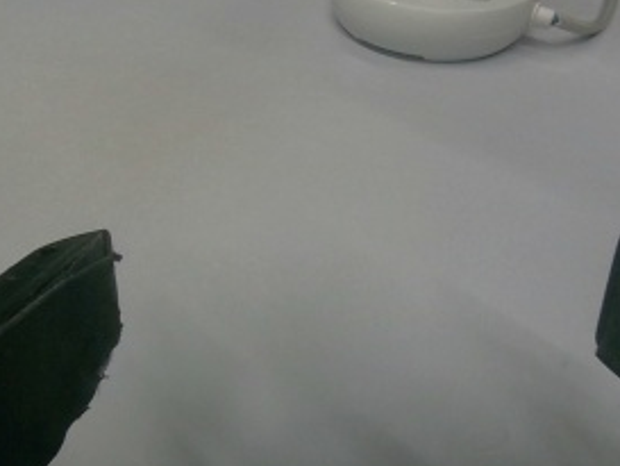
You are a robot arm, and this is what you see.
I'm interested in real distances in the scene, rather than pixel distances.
Give an estimate of the distance between pixel (203, 383) and pixel (148, 233). -> approx 6.5 centimetres
Who's farther from the camera here, pixel (593, 401) or pixel (148, 233)? -> Pixel (148, 233), by depth.
depth of pixel (146, 428) -> 13.3 centimetres, roughly.
From this vantage point, how far off is pixel (512, 342)? -> Estimated at 15.3 centimetres.
Can you see whether pixel (203, 383) or pixel (94, 373) is farther from the camera? -> It would be pixel (203, 383).
